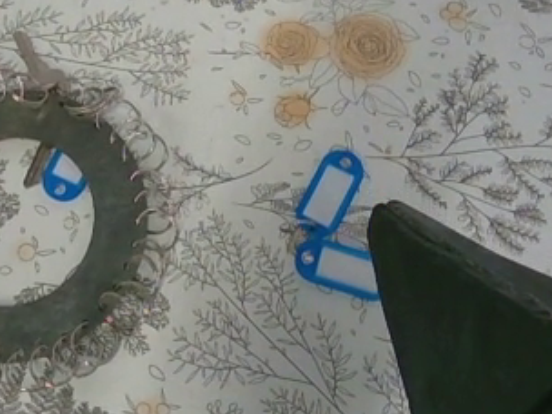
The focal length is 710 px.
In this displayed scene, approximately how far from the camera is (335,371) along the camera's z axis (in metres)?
0.348

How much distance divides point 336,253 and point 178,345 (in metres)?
0.088

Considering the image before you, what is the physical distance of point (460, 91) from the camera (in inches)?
15.24

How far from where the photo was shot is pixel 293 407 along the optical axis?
13.48 inches

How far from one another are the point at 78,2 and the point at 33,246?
0.461ft

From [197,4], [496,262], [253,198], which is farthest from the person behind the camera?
[197,4]

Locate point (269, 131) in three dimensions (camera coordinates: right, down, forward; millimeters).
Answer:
(-4, -40, 374)

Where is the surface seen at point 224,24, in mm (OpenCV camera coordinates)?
(-29, -101, 388)

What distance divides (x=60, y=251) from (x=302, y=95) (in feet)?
0.491

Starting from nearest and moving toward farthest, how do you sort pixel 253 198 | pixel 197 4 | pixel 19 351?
1. pixel 19 351
2. pixel 253 198
3. pixel 197 4

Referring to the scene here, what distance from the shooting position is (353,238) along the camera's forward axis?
0.363 meters

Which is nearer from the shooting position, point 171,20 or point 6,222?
point 6,222

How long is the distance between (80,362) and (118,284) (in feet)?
0.133

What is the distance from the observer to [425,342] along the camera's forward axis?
12.8 centimetres

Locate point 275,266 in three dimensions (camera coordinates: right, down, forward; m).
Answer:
(-0.002, 0.028, 0.358)

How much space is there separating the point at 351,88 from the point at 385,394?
0.503 feet

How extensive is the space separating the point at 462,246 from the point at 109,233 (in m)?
0.254

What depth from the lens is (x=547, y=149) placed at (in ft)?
1.254

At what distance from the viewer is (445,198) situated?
37.2cm

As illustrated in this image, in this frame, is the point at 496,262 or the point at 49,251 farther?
the point at 49,251

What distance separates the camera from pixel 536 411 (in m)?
0.092

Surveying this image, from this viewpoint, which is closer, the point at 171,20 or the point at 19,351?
the point at 19,351

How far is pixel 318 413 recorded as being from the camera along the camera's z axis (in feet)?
1.124
